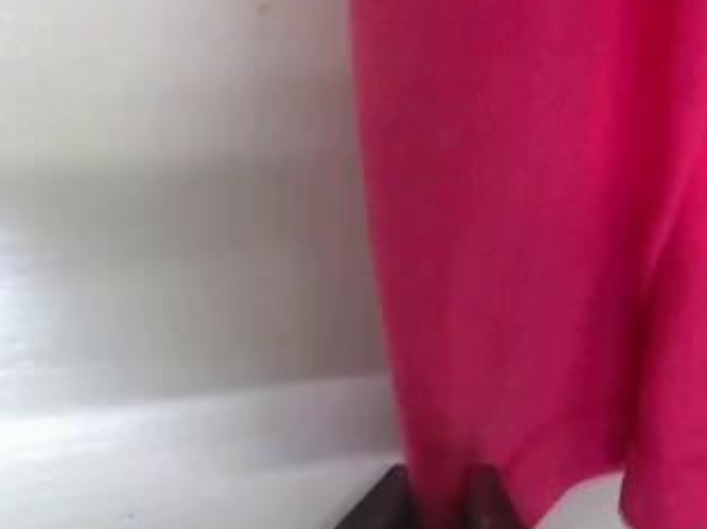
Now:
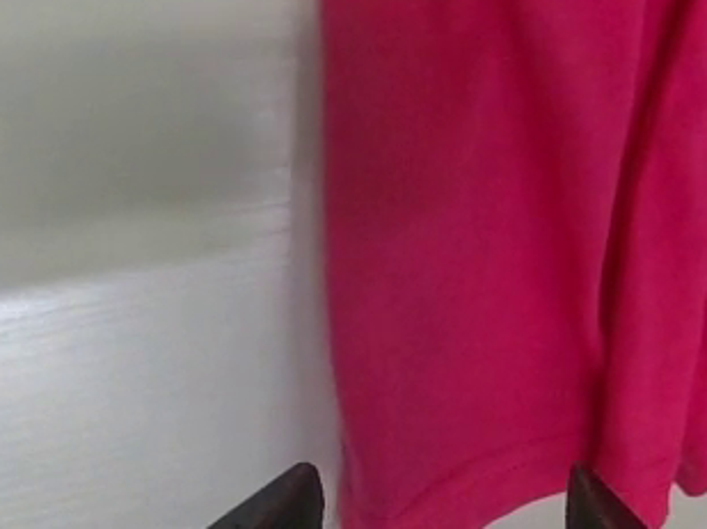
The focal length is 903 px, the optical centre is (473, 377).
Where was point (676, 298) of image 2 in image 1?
out of view
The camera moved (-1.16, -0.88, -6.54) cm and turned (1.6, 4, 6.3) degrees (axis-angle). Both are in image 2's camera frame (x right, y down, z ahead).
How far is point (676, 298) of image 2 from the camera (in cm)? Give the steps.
In image 1: out of view, so can't triangulate
Depth by eye ≈ 22.0 cm
